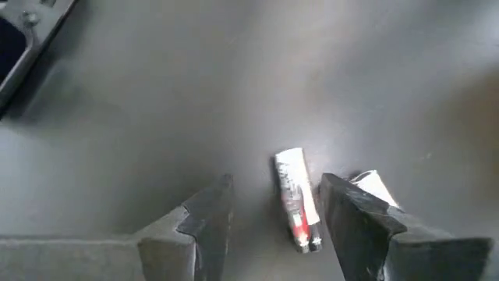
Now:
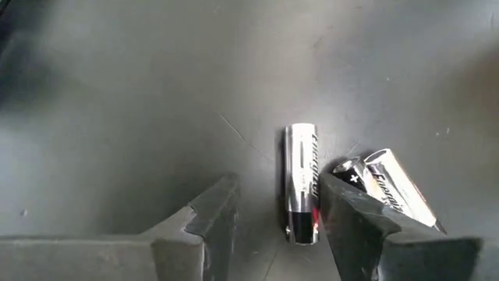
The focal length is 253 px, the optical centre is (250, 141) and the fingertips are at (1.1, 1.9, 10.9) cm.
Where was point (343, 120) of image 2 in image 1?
[334, 143]
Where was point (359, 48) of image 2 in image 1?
[354, 78]
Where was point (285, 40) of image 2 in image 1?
[287, 72]
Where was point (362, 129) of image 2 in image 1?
[351, 152]
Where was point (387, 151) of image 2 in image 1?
[373, 172]
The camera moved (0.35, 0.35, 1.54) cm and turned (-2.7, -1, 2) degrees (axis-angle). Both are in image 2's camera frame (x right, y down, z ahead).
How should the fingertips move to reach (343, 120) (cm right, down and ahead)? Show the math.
Match in image 1: (334, 143)
Lens distortion: small
With the camera's turn undone = (334, 143) rotated by (2.7, 1, -2) degrees = (339, 128)
Disparity in y = 128 - 120 = 8 px, too small to triangulate
Depth: about 13.1 cm
Right of the camera = (x - centre x) * depth / focal length = (343 - 250) * 13.1 / 253 = 4.8 cm
Down from the camera = (y - centre y) * depth / focal length = (120 - 141) * 13.1 / 253 = -1.1 cm
Offset = (right, down, depth) - fingertips = (4.8, -1.1, 13.1) - (1.1, 1.9, 10.9) = (3.7, -3.0, 2.2) cm
If I closed now, would that point be between the fingertips? no
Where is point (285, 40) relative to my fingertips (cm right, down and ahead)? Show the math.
Match in image 1: (287, 72)
Lens distortion: small
With the camera's turn undone = (287, 72) rotated by (2.7, 1, -2) degrees = (289, 57)
Disparity in y = 57 - 40 = 17 px
Pixels from centre = 57 - 141 = -84 px
Depth = (focal length * move down - pixels from centre * move ahead) / disparity = (253 * 0.35 - (-84) * 1.54) / 17 = (88.55 - (-129.36)) / 17 = 217.91 / 17 = 12.8 cm
Right of the camera = (x - centre x) * depth / focal length = (285 - 250) * 12.8 / 253 = 1.8 cm
Down from the camera = (y - centre y) * depth / focal length = (40 - 141) * 12.8 / 253 = -5.1 cm
Offset = (right, down, depth) - fingertips = (1.8, -5.1, 12.8) - (1.1, 1.9, 10.9) = (0.7, -7.0, 1.9) cm
If I closed now, would that point be between the fingertips? no
